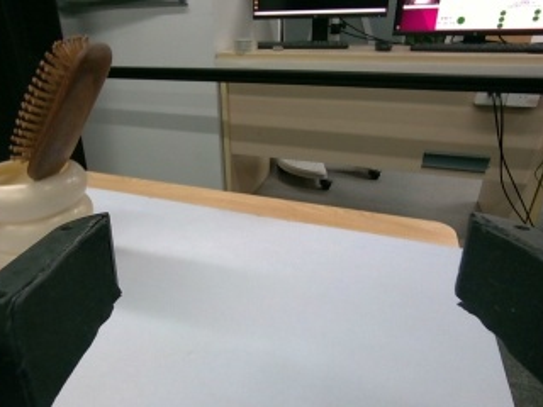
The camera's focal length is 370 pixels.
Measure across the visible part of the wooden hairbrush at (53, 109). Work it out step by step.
Physical size ≈ 11.9 cm
Edge pixels: (27, 170), (86, 37)
Apparent size = √((86 - 27)² + (170 - 37)²) = 145 px
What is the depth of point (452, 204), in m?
1.867
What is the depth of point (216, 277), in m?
0.353
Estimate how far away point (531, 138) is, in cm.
119.8
